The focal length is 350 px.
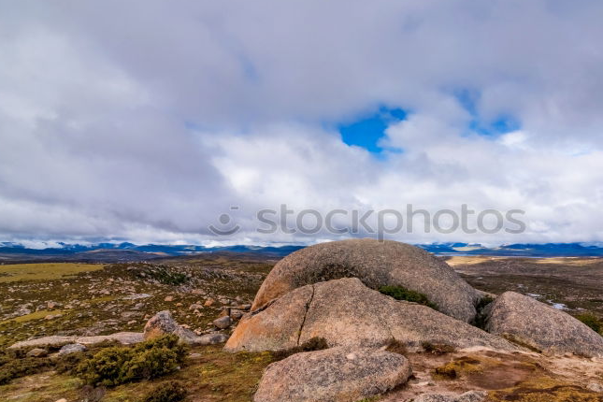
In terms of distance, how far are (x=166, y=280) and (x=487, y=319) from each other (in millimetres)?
47444

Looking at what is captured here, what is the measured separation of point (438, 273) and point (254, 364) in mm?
14391

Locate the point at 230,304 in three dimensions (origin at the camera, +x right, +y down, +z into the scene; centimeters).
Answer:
(-638, 1057, 3550)

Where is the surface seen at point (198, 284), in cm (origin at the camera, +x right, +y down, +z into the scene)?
(-1502, 1384, 5784)

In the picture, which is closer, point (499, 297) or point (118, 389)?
point (118, 389)

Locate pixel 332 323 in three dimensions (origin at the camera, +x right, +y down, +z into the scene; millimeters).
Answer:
(1786, 6499, 17600)

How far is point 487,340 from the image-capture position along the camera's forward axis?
635 inches

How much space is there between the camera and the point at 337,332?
17036 mm

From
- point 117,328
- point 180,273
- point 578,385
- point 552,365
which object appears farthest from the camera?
point 180,273

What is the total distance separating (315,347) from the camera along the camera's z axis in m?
16.0

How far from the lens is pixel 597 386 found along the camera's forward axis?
1077 centimetres

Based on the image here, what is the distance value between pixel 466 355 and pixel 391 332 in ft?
12.2

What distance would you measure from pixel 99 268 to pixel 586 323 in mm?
61318

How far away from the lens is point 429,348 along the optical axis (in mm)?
15512

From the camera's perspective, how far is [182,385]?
14.4 meters

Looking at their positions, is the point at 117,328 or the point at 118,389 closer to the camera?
the point at 118,389

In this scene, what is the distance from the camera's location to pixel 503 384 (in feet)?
37.4

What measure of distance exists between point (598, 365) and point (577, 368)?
178cm

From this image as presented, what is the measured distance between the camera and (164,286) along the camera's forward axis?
162 feet

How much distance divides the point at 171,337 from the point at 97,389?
395 centimetres

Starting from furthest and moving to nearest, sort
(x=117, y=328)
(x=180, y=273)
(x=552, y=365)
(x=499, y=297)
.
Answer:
(x=180, y=273)
(x=117, y=328)
(x=499, y=297)
(x=552, y=365)

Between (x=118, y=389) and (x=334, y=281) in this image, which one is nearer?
(x=118, y=389)

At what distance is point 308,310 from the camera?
62.3 ft
